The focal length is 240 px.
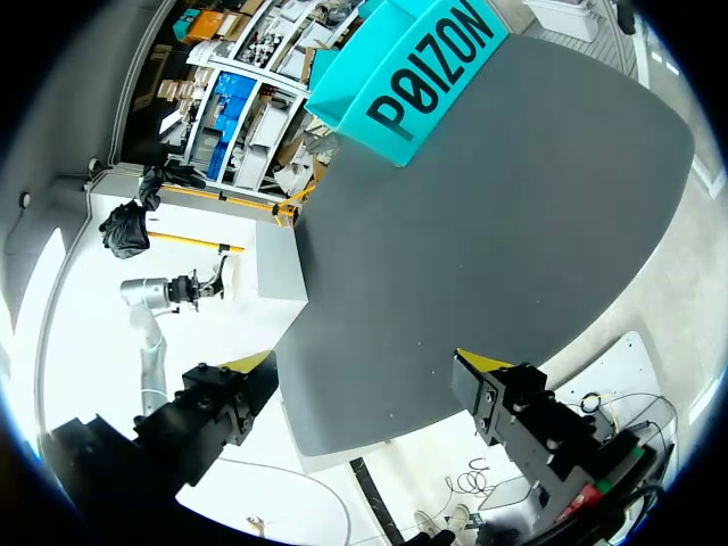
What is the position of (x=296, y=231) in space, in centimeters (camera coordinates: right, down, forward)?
(-23.1, -13.0, 76.1)

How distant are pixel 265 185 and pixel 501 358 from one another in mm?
2834

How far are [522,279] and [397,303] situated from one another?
0.207 metres

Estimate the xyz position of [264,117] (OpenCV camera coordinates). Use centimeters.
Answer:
(-89.9, -135.1, 166.1)

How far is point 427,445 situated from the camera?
3.441 feet

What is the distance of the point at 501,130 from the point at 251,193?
8.152 ft

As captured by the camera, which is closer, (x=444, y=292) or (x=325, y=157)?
(x=444, y=292)

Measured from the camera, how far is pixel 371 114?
12.32 inches

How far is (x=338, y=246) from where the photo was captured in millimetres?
551

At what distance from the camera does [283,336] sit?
744 mm

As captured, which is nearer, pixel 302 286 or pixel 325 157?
pixel 302 286

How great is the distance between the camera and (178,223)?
176.4 cm

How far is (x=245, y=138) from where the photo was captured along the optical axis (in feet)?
6.170

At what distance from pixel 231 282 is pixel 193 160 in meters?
2.443

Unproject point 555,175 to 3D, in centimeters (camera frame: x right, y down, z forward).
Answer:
(23.3, -11.7, 20.9)

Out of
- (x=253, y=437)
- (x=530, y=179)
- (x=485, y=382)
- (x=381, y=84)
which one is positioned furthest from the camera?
(x=253, y=437)

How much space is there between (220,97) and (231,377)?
265.0cm

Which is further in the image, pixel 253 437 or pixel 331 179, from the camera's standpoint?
pixel 253 437

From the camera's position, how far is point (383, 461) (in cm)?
125.1

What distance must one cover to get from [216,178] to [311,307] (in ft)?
7.202

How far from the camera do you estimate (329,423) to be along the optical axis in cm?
49.7

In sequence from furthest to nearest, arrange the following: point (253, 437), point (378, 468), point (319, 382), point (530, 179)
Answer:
point (378, 468), point (253, 437), point (319, 382), point (530, 179)

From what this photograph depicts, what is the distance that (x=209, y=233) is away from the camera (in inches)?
79.70
